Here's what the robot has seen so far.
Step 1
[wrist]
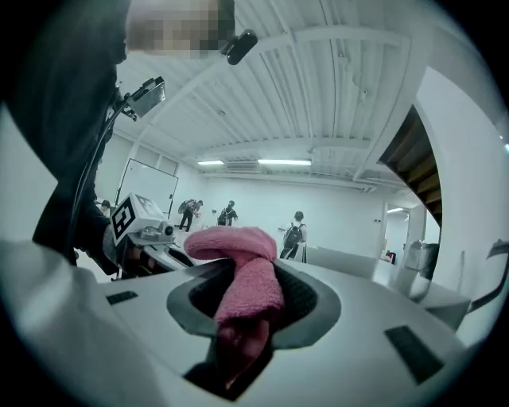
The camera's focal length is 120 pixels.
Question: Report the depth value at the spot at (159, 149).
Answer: 3.56 m

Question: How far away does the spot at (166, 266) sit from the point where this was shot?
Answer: 0.13 m

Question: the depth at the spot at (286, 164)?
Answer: 3.39 m

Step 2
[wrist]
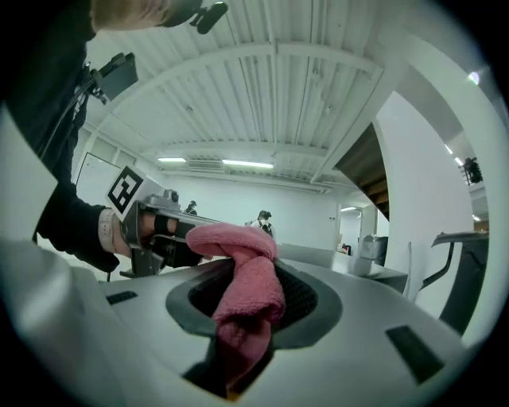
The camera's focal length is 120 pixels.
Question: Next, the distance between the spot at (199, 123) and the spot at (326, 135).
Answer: 2.43 m

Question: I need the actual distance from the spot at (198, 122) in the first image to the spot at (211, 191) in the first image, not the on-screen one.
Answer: 2.98 m

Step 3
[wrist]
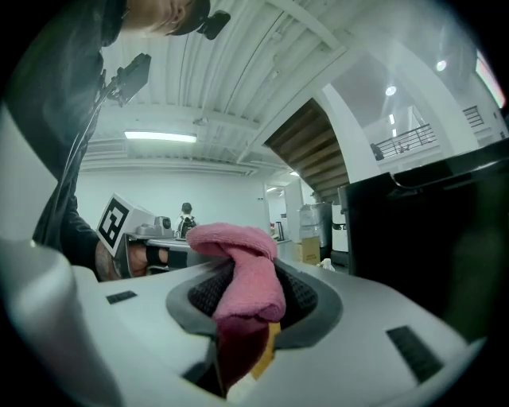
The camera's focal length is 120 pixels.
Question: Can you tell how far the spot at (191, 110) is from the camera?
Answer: 1.50 m

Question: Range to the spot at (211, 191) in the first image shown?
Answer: 4.90 m

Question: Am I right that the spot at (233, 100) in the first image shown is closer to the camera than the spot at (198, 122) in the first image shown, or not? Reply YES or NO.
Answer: YES

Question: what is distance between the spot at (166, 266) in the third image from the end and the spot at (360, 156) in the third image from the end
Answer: 3.10 m

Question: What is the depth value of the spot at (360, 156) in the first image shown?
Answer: 1.91 m

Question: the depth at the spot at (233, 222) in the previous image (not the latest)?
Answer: 3.69 m

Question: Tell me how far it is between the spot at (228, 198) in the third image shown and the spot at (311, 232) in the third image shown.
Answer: 2.21 m

